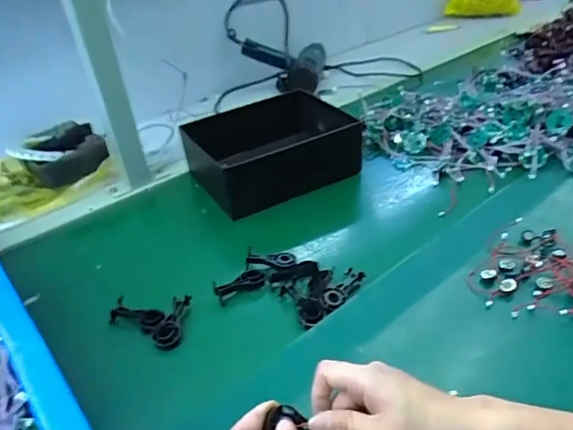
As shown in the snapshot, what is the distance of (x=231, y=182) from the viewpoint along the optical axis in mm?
661

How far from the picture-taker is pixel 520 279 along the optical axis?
510 millimetres

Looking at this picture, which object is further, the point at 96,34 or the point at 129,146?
the point at 129,146

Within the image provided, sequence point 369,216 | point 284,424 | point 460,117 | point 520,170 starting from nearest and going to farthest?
point 284,424 < point 369,216 < point 520,170 < point 460,117

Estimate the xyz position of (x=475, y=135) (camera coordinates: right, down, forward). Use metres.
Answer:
(0.301, -0.127, 0.757)

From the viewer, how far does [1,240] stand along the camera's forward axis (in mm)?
700

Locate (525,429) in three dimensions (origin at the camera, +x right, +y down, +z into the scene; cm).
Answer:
(16.0, 14.4, 31.8)

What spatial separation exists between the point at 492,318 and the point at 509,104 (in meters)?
0.423

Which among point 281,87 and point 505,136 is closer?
point 505,136

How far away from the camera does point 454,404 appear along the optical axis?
333 mm

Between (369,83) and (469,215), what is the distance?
0.510 m

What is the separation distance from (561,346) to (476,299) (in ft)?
0.287

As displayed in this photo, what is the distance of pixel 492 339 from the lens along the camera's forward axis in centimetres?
47.9

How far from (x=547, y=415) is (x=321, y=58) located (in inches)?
38.08

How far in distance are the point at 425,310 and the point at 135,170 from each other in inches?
19.00

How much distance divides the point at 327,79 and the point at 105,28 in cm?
56.4

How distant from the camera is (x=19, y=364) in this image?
290 millimetres

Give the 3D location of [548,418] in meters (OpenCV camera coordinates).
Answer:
(0.179, 0.139, 0.324)

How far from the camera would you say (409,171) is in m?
0.736

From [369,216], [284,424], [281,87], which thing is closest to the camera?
[284,424]

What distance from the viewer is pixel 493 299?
496 millimetres

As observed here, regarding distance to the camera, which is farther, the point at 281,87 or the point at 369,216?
the point at 281,87

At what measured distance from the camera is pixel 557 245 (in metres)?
0.549
